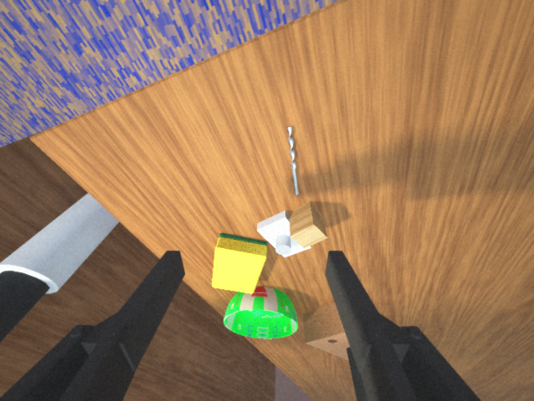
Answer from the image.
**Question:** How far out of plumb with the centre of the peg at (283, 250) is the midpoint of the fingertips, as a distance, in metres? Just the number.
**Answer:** 0.073

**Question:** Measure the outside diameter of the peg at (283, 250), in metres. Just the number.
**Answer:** 0.018

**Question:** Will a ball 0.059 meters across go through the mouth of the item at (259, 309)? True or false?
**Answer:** true

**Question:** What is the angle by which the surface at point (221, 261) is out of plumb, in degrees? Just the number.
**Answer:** 90

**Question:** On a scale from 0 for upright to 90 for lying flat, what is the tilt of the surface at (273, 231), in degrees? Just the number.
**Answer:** 90

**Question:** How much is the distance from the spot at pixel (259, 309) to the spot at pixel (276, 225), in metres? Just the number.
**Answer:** 0.155

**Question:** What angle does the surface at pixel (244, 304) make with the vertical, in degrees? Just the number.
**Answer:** 3

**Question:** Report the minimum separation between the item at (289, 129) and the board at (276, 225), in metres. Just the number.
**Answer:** 0.027

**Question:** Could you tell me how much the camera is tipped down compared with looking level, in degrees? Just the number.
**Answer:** 51

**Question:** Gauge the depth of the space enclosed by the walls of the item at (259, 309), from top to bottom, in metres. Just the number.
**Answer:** 0.033

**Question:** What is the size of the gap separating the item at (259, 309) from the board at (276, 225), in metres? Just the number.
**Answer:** 0.096

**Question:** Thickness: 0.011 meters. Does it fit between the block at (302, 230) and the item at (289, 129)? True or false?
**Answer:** true

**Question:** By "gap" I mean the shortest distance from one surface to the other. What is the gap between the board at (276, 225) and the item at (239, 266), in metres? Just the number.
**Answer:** 0.010

